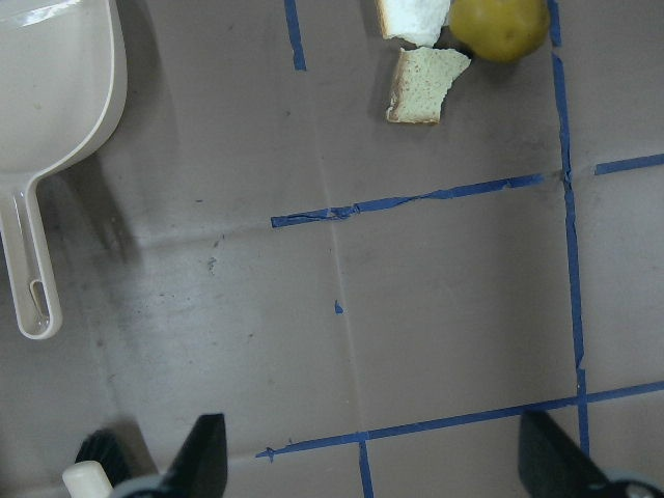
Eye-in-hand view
[INFO] sensor-to-spot at pixel (610, 285) distance: 48.7 centimetres
[INFO] lens-to-spot at pixel (295, 475) distance: 51.5 centimetres
[INFO] camera proximity the spot at pixel (26, 182) vs the spot at pixel (194, 302): the spot at pixel (26, 182)
[INFO] camera-to-spot at pixel (282, 366) distance: 49.3 centimetres
